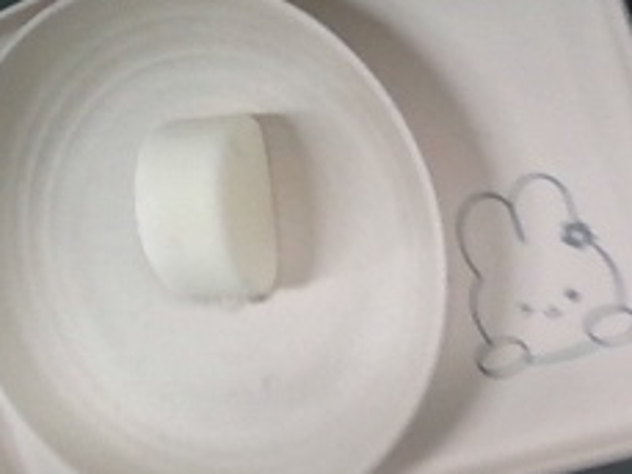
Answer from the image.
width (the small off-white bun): 4.7 cm.
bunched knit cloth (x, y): Can't see any bunched knit cloth.
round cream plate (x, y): x=45, y=318
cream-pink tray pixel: x=622, y=177
